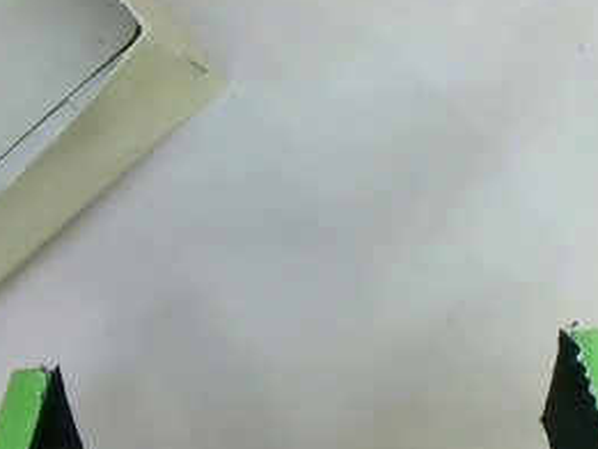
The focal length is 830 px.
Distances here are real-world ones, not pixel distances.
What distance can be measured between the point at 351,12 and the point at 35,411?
0.160 meters

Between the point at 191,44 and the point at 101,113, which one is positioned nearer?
the point at 101,113

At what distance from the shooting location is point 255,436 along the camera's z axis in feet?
0.793

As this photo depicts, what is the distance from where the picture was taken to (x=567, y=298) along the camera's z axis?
232mm

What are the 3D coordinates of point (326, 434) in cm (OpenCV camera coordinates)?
(0.8, 6.2, 24.0)

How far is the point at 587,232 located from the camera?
23.1cm

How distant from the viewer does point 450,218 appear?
23.5cm

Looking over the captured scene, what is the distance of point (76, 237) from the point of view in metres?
0.247

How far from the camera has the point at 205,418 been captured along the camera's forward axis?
24.3 cm

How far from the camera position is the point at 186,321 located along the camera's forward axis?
0.244 m

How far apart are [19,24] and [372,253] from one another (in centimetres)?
13.1

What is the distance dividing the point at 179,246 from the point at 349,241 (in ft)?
0.164

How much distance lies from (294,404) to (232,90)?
94 millimetres

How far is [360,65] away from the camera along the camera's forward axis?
0.237 metres

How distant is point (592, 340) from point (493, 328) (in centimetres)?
10.8

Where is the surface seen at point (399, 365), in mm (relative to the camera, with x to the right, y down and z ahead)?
(29, 41, 237)

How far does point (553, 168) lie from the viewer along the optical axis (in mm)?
232

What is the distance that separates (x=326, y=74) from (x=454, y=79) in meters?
0.037

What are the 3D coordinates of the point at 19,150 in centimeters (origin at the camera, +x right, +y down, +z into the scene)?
(-8.8, -2.3, 25.0)

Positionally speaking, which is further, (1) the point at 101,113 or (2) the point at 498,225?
(2) the point at 498,225
